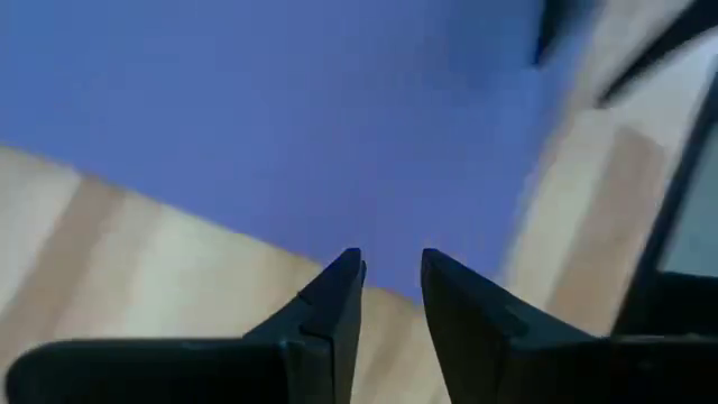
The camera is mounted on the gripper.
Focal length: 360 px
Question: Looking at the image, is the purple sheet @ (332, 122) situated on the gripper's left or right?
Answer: left

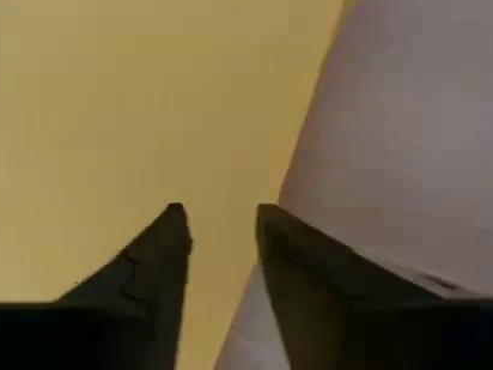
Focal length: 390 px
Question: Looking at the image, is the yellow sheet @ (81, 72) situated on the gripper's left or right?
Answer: left

